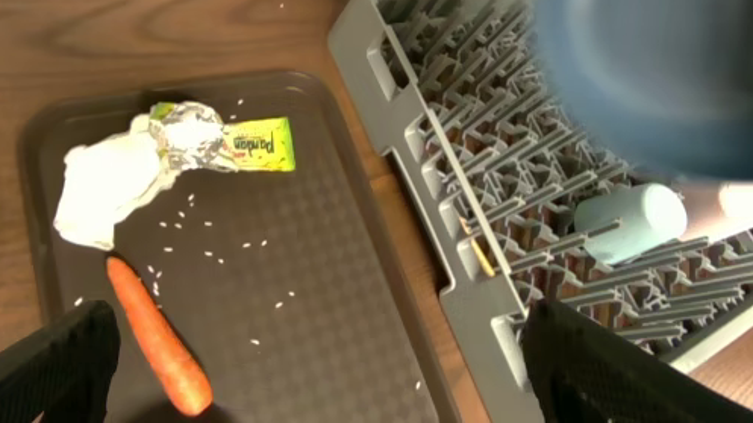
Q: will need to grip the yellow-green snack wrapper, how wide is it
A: It measures about 0.068 metres.
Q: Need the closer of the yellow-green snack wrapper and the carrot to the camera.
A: The carrot is closer.
